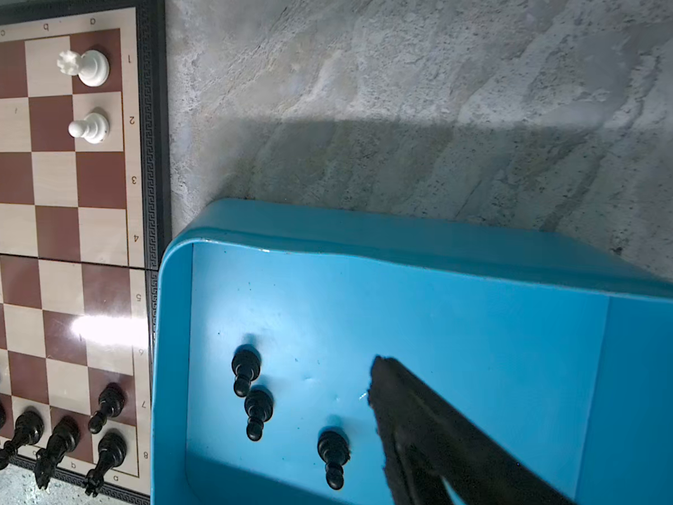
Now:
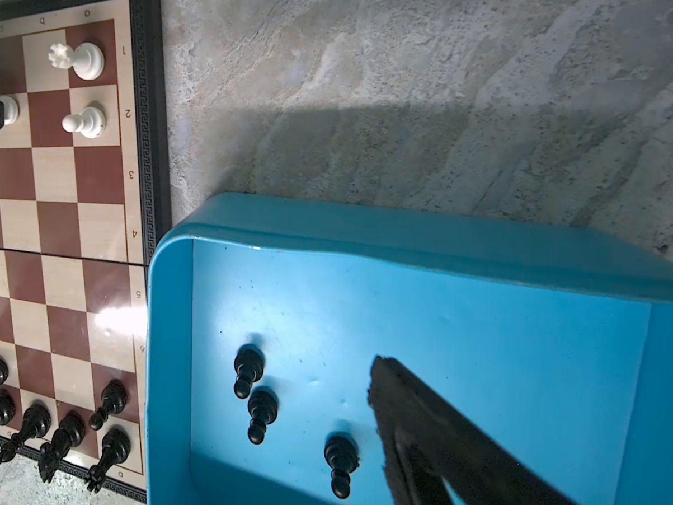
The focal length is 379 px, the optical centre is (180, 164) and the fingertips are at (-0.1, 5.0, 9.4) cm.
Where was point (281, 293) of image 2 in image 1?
[278, 294]
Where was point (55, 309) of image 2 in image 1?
[51, 314]
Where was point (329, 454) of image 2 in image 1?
[322, 448]
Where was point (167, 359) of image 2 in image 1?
[171, 361]
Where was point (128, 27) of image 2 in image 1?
[134, 37]
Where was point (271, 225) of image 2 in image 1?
[274, 229]
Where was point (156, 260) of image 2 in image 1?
[166, 263]
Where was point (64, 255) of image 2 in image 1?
[62, 259]
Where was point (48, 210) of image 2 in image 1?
[47, 214]
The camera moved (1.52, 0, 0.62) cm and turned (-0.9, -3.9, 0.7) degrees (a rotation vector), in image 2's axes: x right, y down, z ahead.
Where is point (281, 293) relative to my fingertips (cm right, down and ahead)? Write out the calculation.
In image 1: (278, 294)
Lens distortion: small
Corrected for the turn = (278, 294) rotated by (0.9, 3.9, -0.7) degrees = (307, 289)
Disparity in x = 307 - 281 = 26 px
Pixels from centre = 307 - 180 = 127 px
Depth = (focal length · move right - pixels from centre · move ahead) / disparity = (379 · 1.52 - 127 · 0.62) / 26 = (576.08 - 78.74) / 26 = 497.34 / 26 = 19.1 cm
Right of the camera ≈ 5.1 cm
Down from the camera ≈ 6.1 cm
From the fingertips = (right, down, depth) - fingertips = (5.1, 6.1, 19.1) - (-0.1, 5.0, 9.4) = (5.2, 1.1, 9.7) cm
Would the fingertips close on that exact spot? no
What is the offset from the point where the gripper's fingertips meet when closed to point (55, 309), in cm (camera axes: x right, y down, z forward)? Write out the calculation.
In image 1: (51, 314)
Lens distortion: small
Corrected for the turn = (51, 314) rotated by (0.9, 3.9, -0.7) degrees = (82, 306)
Disparity in x = 82 - 55 = 27 px
Pixels from centre = 82 - 180 = -98 px
Depth = (focal length · move right - pixels from centre · move ahead) / disparity = (379 · 1.52 - (-98) · 0.62) / 27 = (576.08 - (-60.76)) / 27 = 636.84 / 27 = 23.6 cm
Right of the camera ≈ -7.8 cm
Down from the camera ≈ 8.5 cm
From the fingertips = (right, down, depth) - fingertips = (-7.8, 8.5, 23.6) - (-0.1, 5.0, 9.4) = (-7.7, 3.5, 14.2) cm
Would the fingertips close on that exact spot? no
